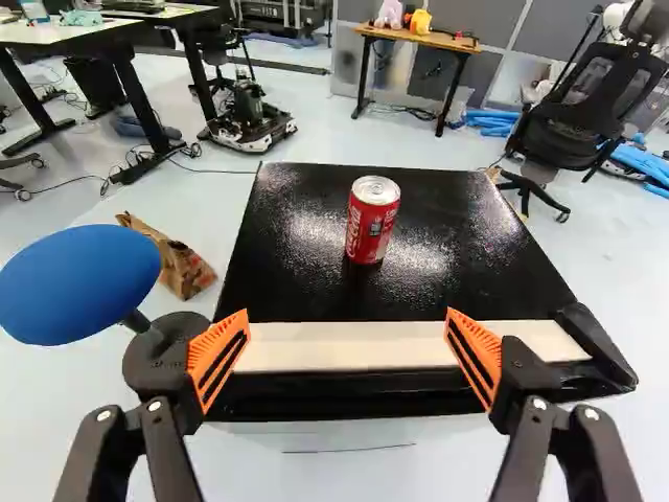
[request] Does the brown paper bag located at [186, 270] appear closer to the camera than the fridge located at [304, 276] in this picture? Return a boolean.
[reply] false
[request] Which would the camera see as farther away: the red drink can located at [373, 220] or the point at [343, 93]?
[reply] the point at [343, 93]
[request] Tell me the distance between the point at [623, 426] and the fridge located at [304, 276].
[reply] around 150 cm
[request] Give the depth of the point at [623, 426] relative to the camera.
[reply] around 97 cm
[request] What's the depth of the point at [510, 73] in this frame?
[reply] around 240 cm
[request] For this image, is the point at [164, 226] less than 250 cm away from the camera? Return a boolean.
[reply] true
